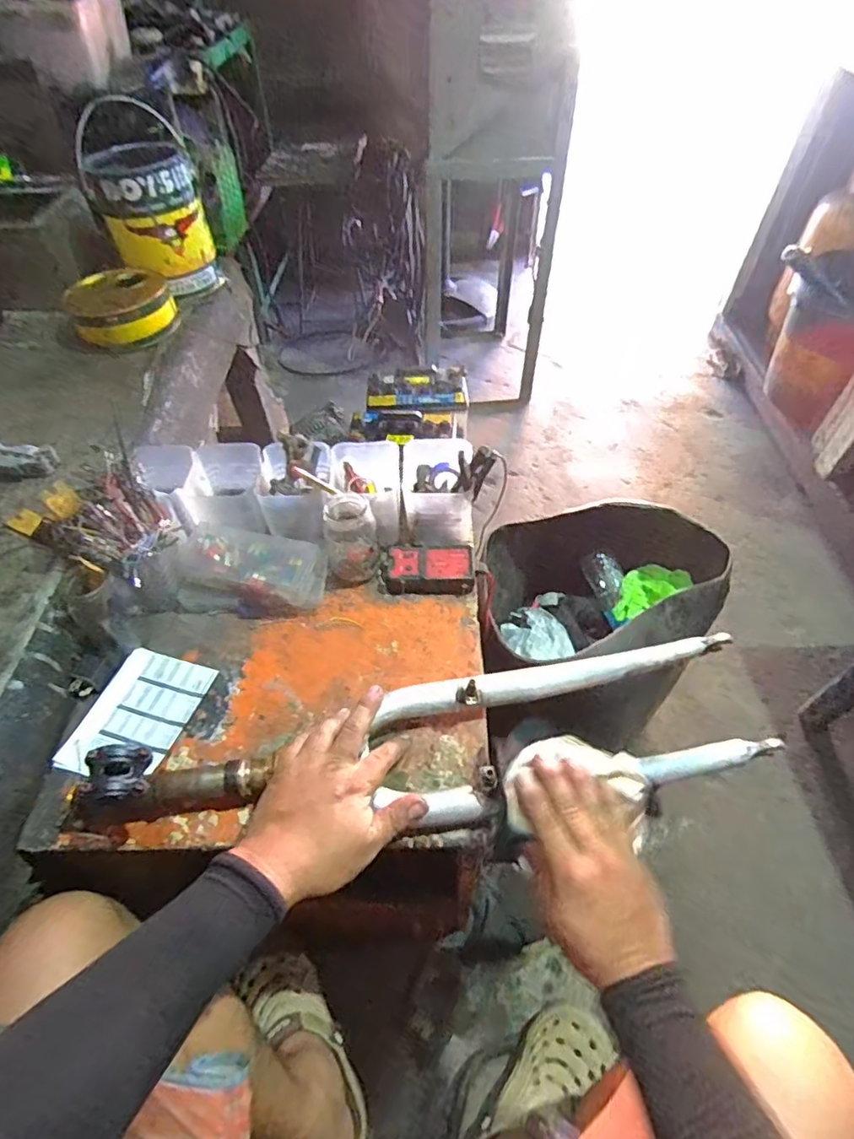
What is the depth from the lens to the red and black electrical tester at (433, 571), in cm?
70.5
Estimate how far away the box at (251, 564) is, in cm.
69.5
